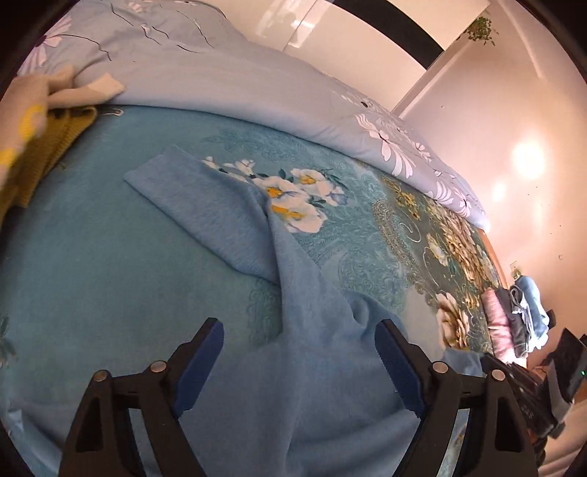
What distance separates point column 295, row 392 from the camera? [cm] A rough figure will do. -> 17
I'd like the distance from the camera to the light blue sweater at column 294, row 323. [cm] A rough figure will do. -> 20
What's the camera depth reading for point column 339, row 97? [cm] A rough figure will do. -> 60
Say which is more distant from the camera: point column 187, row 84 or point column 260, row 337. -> point column 187, row 84
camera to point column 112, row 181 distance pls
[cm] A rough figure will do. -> 19
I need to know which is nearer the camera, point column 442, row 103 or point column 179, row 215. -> point column 179, row 215
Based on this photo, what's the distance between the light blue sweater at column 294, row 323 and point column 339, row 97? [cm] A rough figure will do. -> 73
